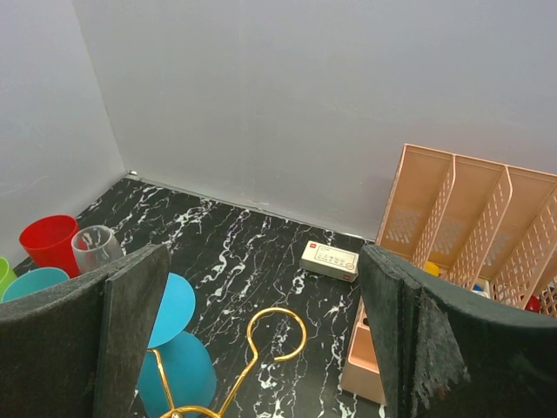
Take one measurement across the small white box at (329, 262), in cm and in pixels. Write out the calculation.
True span ≈ 6.2 cm
Edge pixels: (326, 275), (334, 247)
Span in pixels = √((334 - 326)² + (275 - 247)²) = 29 px
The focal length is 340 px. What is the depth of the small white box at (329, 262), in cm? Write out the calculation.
Distance = focal length · true span / span in pixels = 340 · 6.2 / 29 = 72.7 cm
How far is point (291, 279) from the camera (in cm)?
69.6
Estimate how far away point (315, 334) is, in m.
0.606
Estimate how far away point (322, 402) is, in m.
0.520
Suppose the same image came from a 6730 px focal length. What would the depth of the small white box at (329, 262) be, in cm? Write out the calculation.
Distance = focal length · true span / span in pixels = 6730 · 6.2 / 29 = 1438.8 cm
